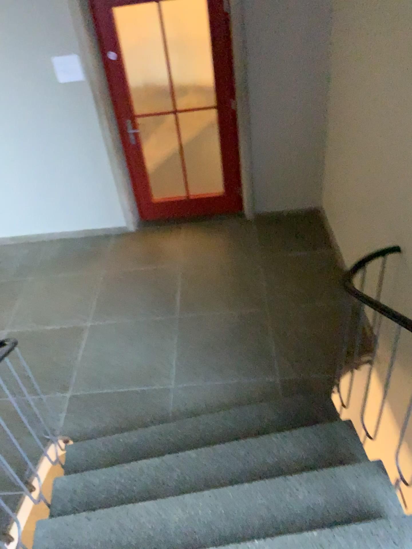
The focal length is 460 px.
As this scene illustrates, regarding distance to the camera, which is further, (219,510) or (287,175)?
(287,175)

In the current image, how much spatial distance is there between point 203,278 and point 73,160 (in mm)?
1654

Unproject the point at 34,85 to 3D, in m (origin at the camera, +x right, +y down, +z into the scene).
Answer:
(-1.43, -1.53, 3.85)

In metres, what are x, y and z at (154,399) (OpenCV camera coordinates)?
(-0.34, 0.87, 3.08)

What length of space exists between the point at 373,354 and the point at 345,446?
2.63 ft

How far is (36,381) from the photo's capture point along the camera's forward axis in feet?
10.8

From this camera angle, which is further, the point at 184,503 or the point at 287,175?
the point at 287,175

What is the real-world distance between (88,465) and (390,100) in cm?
262

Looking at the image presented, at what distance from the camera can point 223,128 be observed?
4.22 m

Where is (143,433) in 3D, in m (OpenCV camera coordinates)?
(-0.36, 0.98, 2.73)

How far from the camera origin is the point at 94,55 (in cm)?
382

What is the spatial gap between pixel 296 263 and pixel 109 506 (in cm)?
249

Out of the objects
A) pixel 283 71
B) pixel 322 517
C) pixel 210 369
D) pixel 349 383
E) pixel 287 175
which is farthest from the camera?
pixel 287 175

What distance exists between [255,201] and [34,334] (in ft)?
7.71

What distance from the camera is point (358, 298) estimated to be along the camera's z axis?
8.04 ft

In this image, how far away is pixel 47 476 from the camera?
98.5 inches

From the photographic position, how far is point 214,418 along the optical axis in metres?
2.81

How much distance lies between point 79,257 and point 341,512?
3301 millimetres

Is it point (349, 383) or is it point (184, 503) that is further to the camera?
point (349, 383)

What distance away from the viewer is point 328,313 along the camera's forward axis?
11.5 feet

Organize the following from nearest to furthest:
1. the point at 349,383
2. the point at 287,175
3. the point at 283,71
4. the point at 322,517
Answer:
the point at 322,517, the point at 349,383, the point at 283,71, the point at 287,175

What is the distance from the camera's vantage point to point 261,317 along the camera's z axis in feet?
11.7

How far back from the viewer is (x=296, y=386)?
3000 mm
